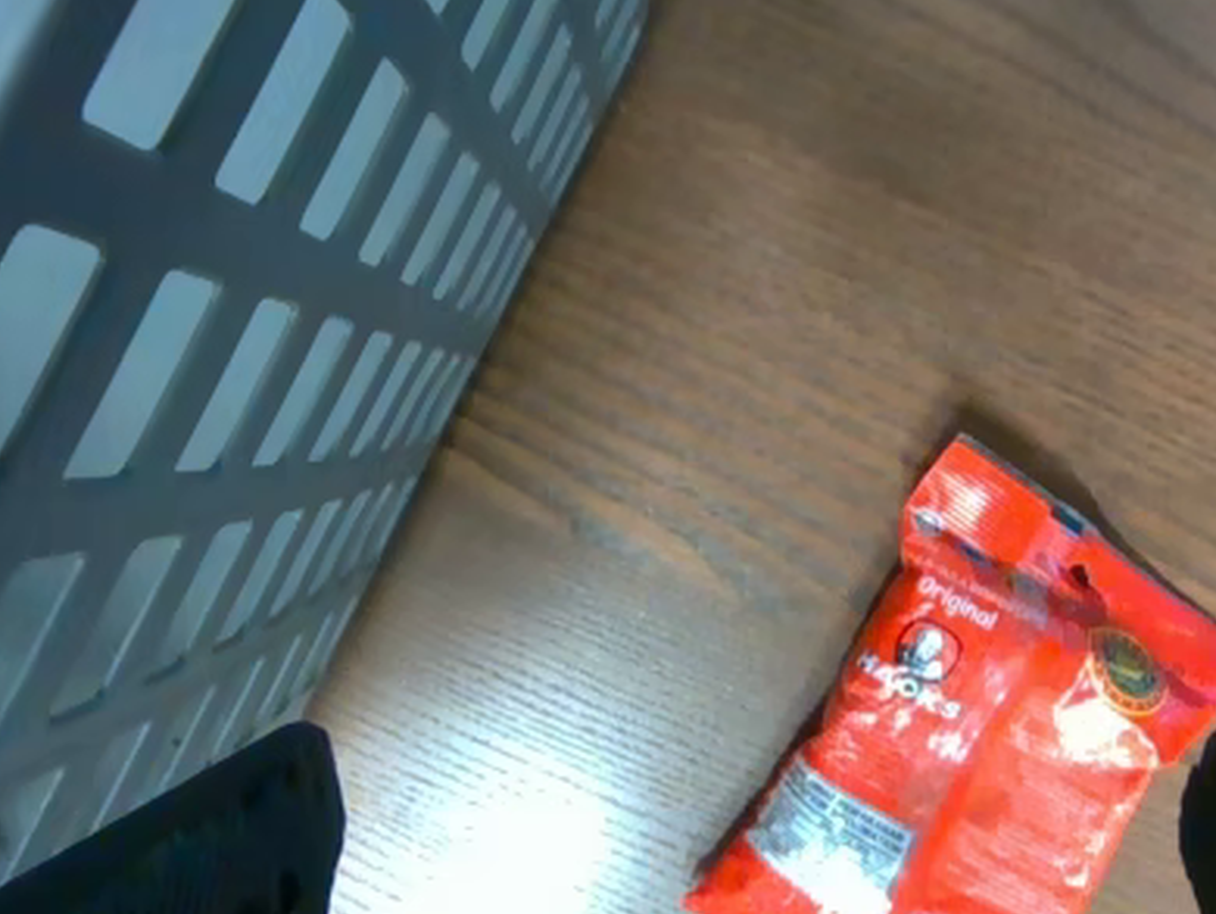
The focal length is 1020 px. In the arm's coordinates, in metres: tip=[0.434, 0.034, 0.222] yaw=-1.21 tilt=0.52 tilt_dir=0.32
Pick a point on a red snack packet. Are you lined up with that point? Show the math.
Red snack packet: pixel (912, 875)
Spot straight below the gripper: (734, 579)
Offset right in the image ≈ 0.051 m
Offset up in the image ≈ -0.080 m
Image right, in the arm's axes = (cos(yaw), sin(yaw)) = (cos(-1.21), sin(-1.21)) = (0.353, -0.936)
Image up, in the arm's axes = (-sin(yaw), cos(yaw)) = (0.936, 0.353)
Move = offset right × image right + offset up × image up = 0.051 × (0.353, -0.936) + (-0.080) × (0.936, 0.353) = (-0.057, -0.076) m
New position = tip + move = (0.434, 0.034) + (-0.057, -0.076) = (0.377, -0.042) m
Distance to move = √((-0.057)² + (-0.076)²) = 0.095 m
Lined up (within 0.02 m)? 0.095 ≥ 0.02, so no
